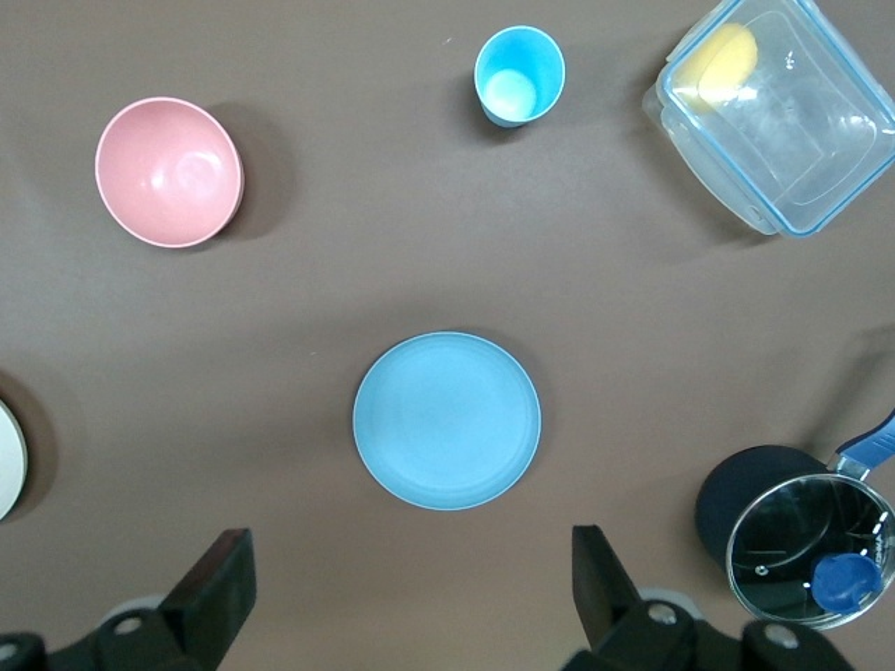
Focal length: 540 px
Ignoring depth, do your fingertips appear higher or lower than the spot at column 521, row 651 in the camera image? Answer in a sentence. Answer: In the camera image, the fingertips appear higher than the spot at column 521, row 651.
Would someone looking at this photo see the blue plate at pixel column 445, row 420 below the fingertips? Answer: No.
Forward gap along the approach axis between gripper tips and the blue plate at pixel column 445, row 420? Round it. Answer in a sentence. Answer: Looking down the gripper's axis, the fingertips are behind the blue plate at pixel column 445, row 420 by 17 inches.
